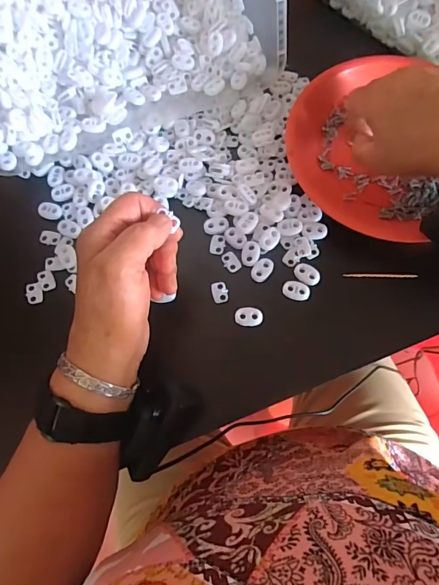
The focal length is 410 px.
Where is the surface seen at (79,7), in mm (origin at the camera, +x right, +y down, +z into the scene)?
(-132, -270, 386)

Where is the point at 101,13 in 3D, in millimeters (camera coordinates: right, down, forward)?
(-114, -269, 392)

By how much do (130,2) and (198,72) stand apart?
0.311 ft

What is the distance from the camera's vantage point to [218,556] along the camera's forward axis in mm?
220

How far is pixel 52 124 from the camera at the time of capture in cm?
38.2

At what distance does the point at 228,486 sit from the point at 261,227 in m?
0.224

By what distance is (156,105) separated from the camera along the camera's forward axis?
40.8cm

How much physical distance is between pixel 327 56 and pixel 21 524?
2.153ft

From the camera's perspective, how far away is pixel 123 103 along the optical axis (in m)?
0.394

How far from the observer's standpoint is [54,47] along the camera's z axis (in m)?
0.392

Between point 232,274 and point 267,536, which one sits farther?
point 232,274

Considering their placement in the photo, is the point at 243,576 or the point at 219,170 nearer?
the point at 243,576

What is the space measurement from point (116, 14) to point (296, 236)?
28.1cm

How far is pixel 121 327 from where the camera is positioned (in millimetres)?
244

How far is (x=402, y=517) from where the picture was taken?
205 mm

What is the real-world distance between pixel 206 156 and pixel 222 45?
11.0cm

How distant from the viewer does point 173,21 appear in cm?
40.9

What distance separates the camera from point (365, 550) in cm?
19.1

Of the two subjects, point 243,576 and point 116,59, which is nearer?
point 243,576

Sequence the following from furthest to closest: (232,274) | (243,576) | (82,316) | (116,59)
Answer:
(116,59) → (232,274) → (82,316) → (243,576)

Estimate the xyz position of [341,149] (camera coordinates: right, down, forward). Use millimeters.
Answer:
(116, -136, 388)

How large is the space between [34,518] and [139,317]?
0.475ft

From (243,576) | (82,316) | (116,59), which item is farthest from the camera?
(116,59)
